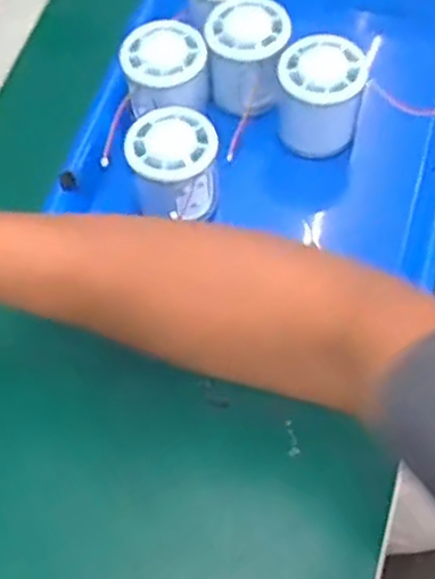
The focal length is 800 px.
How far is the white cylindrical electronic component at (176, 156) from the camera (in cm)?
51.7
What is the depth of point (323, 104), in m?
0.513
